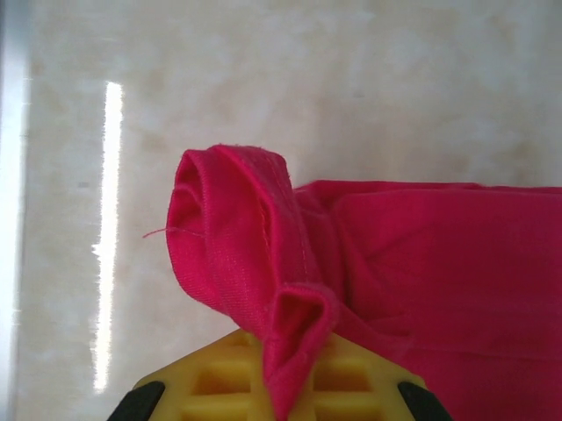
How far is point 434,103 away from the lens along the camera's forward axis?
195 millimetres

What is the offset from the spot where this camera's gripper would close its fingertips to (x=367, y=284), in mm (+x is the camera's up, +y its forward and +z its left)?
(-1, 86, -44)

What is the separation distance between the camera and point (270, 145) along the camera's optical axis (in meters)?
0.19

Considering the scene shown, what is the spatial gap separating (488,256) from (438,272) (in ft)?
0.10

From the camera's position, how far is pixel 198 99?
0.18 m

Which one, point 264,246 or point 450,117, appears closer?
point 264,246

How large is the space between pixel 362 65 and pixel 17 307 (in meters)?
0.23

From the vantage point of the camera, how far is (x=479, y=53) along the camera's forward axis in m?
0.20

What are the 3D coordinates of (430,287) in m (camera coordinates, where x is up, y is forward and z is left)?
(-0.039, 0.183, -0.080)

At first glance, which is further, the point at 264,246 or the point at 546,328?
the point at 546,328

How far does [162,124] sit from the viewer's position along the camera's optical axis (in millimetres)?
182

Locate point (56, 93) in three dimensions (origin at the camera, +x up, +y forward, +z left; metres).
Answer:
(0.063, 0.178, 0.117)

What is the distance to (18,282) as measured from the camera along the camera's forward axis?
177mm

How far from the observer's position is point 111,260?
7.11 inches

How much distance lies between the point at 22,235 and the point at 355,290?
175mm

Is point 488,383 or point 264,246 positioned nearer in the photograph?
point 264,246

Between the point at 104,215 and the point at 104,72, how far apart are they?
0.247 ft

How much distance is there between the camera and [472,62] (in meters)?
0.20

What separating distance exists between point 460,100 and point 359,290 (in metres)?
0.12

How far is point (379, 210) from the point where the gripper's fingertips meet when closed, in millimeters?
109

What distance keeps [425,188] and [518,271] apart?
0.217 ft

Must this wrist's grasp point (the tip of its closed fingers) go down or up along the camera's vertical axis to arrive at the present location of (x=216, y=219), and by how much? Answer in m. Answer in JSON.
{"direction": "up", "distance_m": 0.034}

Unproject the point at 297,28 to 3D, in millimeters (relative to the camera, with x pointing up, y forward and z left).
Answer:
(102, 188, -9)

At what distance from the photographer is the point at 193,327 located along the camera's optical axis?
18.4cm

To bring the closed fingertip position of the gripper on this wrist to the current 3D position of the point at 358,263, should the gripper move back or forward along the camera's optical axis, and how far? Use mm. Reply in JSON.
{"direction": "forward", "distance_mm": 87}
